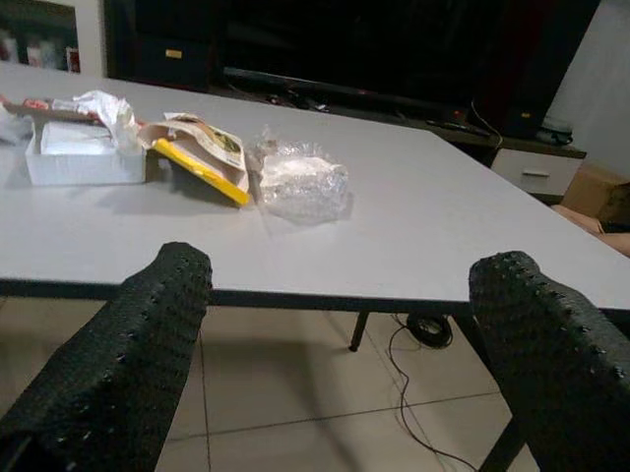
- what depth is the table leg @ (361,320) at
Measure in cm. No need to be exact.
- Looks like 125 centimetres.
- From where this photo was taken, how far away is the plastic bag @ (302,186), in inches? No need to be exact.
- Roughly 17 inches from the viewpoint.
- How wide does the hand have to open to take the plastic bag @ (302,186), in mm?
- It measures about 118 millimetres.
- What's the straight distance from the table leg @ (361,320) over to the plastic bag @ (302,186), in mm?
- 891 millimetres or so.
